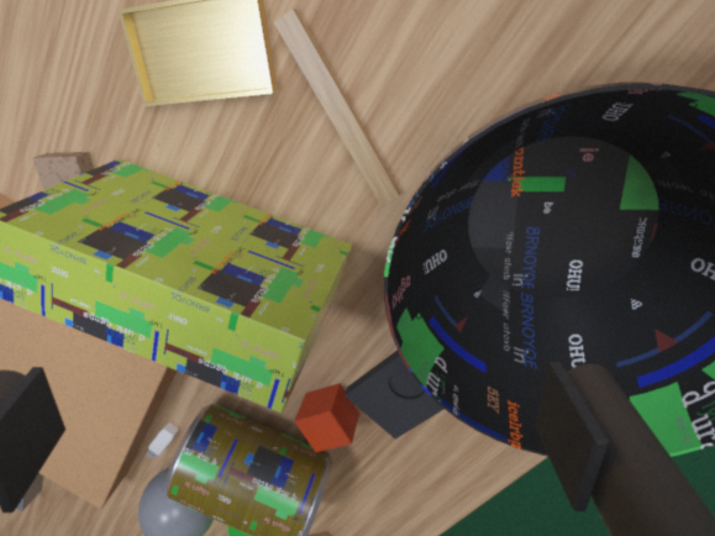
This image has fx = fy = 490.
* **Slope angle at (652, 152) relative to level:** 55 degrees
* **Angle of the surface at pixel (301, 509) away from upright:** 45 degrees
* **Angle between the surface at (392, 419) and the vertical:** 90 degrees
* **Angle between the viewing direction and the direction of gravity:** 30 degrees
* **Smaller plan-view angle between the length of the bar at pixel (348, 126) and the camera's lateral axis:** 59 degrees
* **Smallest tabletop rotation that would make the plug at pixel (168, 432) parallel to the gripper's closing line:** 54 degrees
